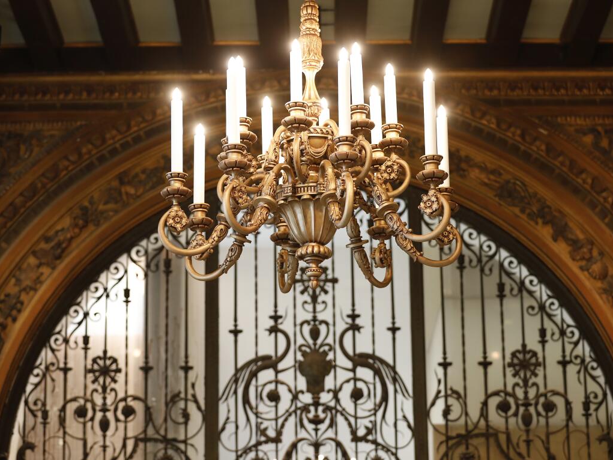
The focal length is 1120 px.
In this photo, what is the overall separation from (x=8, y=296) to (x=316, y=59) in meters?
3.17

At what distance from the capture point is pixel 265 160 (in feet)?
12.9

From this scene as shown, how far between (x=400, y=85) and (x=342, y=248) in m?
1.05

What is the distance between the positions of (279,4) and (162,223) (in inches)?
102

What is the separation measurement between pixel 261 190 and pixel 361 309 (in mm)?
2899

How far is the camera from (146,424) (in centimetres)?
647

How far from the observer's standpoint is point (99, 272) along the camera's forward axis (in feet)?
21.9

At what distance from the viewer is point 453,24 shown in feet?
21.6

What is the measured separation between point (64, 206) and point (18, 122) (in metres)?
0.59

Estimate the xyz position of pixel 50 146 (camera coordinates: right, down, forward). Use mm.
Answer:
(-1520, -494, 6650)

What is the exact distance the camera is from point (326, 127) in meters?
3.95

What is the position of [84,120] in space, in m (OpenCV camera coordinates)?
(-1.34, -0.66, 6.73)

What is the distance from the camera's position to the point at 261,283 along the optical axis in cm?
674

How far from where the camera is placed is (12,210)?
655cm

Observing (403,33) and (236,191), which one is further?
(403,33)

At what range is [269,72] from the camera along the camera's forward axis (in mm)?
6746

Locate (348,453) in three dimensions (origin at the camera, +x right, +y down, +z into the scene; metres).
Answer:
(0.24, 1.29, 6.44)

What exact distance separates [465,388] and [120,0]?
2.97m

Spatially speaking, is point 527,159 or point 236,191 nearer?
point 236,191

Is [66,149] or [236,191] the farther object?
[66,149]

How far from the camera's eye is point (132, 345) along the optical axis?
665 centimetres
